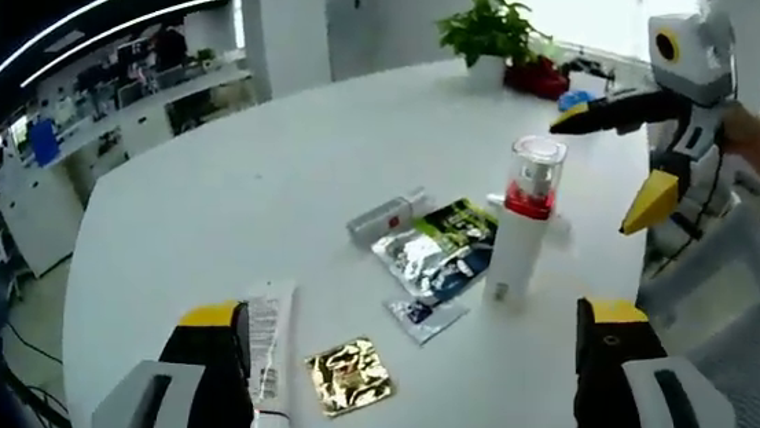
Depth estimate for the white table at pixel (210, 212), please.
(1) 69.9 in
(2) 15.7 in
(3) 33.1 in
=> (2) 15.7 in
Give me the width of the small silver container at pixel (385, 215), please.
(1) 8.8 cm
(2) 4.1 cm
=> (2) 4.1 cm
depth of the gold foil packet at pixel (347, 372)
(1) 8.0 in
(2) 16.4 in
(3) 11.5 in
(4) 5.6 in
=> (1) 8.0 in
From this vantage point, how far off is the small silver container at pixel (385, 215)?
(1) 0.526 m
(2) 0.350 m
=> (2) 0.350 m
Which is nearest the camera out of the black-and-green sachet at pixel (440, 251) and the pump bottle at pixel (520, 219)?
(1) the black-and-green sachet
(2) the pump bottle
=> (2) the pump bottle
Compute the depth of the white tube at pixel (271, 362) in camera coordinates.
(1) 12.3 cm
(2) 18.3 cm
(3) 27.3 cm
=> (2) 18.3 cm
